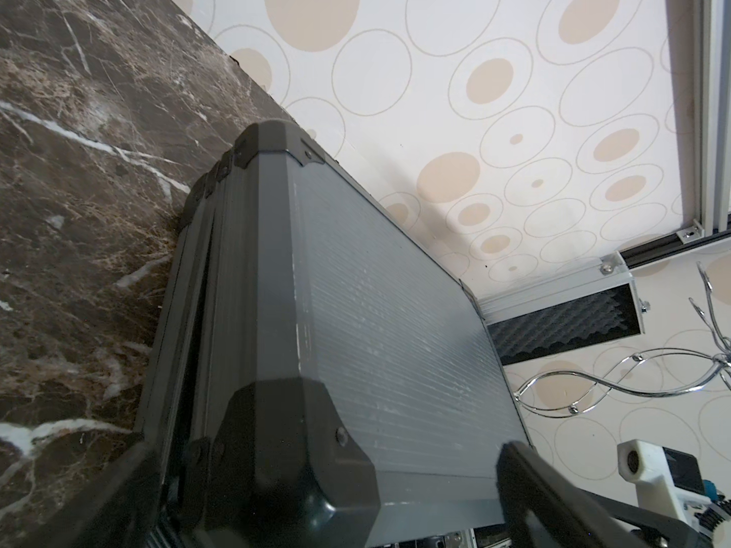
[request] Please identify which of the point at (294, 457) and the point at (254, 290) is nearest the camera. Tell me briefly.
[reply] The point at (294, 457), I think.
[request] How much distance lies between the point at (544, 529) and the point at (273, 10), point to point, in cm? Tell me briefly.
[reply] Roughly 46 cm.
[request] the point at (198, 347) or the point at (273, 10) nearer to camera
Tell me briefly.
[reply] the point at (198, 347)
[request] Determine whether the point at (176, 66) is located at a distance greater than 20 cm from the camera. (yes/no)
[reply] Yes.
